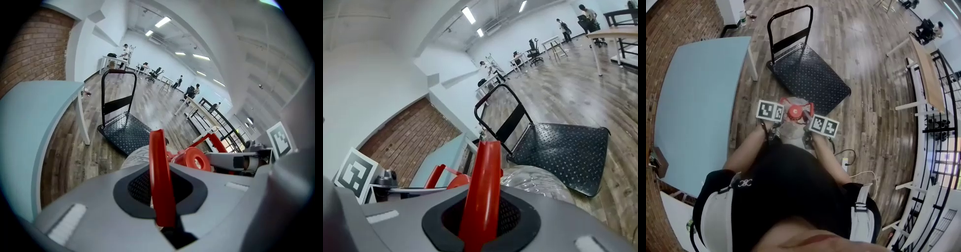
[request] What's the camera depth reading for the cart at (567, 151), in feet? A rough figure will do. Spell it out.
[reply] two feet
[request] Is the spot at pixel (467, 90) more distant from the camera than 25 feet? (Y/N)
[reply] N
[request] What's the camera depth reading for the spot at pixel (472, 79), in feet? A rough figure will do. Spell it out.
[reply] fourteen feet
